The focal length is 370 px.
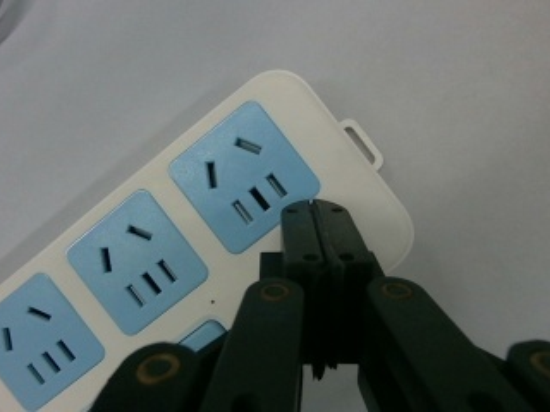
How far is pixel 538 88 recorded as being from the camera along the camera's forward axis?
0.430 ft

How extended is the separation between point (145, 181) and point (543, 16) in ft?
0.488

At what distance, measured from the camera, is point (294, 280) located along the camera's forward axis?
0.249 ft

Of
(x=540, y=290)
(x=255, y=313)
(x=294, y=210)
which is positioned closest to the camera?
(x=255, y=313)

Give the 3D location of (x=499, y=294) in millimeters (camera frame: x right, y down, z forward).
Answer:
(83, 33, 135)

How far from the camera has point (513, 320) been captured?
0.135m

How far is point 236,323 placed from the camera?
0.063m

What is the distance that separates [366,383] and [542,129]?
0.116 m

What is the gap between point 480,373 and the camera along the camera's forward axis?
5.1 cm

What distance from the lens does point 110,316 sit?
0.379 feet

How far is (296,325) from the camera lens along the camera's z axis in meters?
0.062

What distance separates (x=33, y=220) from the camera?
148 mm

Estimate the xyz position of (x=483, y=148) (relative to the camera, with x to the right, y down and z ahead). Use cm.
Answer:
(7.6, -2.1, 13.3)

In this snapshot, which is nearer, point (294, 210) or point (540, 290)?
point (294, 210)

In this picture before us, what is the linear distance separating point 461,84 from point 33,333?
0.167m

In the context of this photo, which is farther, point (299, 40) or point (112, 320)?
point (299, 40)

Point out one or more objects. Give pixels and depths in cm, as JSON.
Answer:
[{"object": "strip", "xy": [330, 121], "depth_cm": 10.9}]
